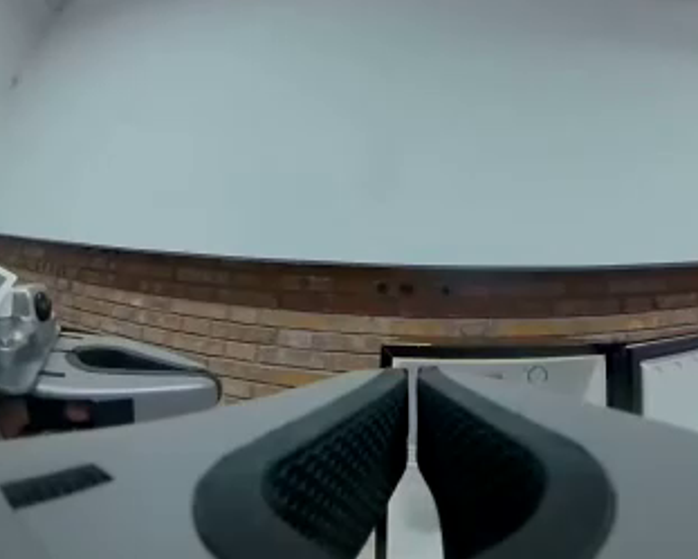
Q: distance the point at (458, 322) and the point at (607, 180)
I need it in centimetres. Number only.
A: 62.2
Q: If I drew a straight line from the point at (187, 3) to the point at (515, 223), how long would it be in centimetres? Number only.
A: 172.3
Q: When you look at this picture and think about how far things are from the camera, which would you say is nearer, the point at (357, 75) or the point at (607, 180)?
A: point at (607, 180)
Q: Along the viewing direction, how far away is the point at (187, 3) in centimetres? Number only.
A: 122.4
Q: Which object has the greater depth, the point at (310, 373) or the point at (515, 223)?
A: point at (310, 373)
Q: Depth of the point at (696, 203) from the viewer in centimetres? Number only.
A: 71.4
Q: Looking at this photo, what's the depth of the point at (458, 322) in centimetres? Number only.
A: 97.0
